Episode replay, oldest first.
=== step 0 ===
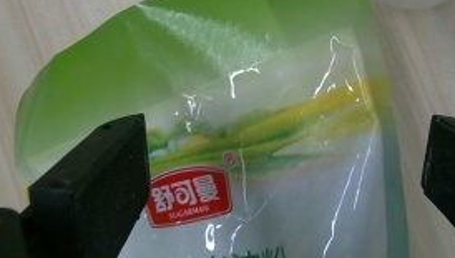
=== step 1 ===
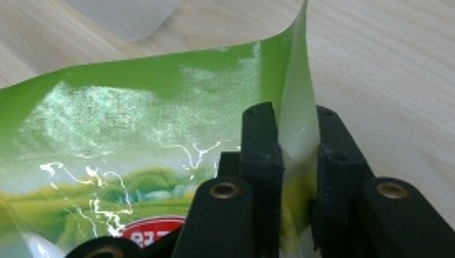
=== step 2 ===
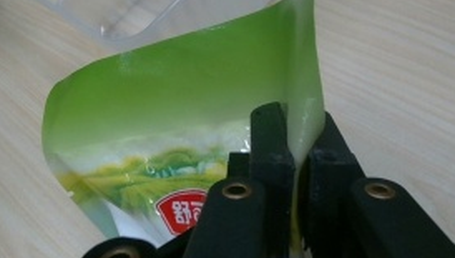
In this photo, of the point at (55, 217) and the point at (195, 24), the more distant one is the point at (55, 217).
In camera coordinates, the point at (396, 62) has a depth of 0.264 m.
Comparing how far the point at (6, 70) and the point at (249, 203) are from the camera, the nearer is the point at (249, 203).
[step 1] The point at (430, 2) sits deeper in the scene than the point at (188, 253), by 0.139 m.
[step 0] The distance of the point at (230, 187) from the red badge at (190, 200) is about 0.015 m.
